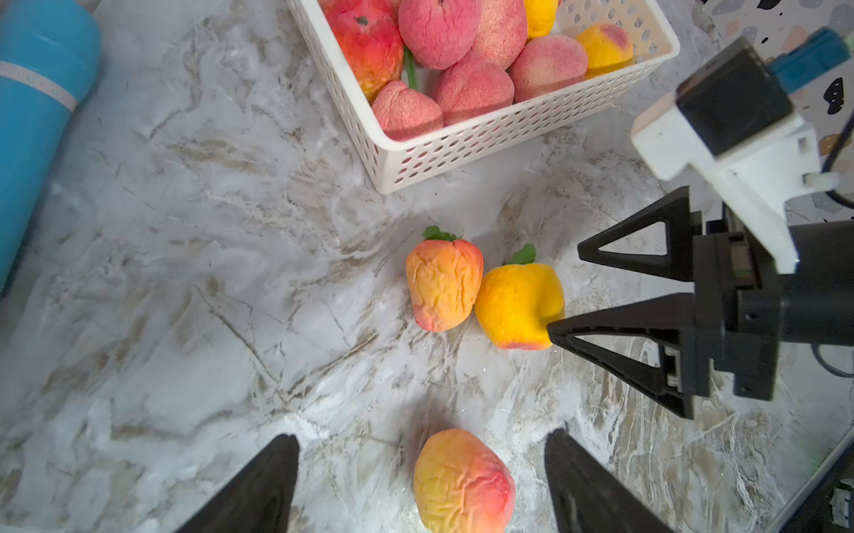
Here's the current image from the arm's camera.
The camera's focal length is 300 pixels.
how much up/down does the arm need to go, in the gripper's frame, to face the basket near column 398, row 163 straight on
According to the wrist camera, the basket near column 398, row 163 sits relative to the claw's center line at 0.058 meters up.
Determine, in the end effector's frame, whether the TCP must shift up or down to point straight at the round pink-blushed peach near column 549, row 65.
In the end effector's frame, pointing straight at the round pink-blushed peach near column 549, row 65 requires the gripper to move up.
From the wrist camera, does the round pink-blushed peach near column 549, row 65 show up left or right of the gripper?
To bring the tool in line with the round pink-blushed peach near column 549, row 65, nudge it right.
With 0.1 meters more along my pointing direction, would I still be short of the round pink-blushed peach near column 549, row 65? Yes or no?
yes
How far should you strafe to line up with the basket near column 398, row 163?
The horizontal offset in the image from the tool tip to the basket near column 398, row 163 is 0.018 meters left.
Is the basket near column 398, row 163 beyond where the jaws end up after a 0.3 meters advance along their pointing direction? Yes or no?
no
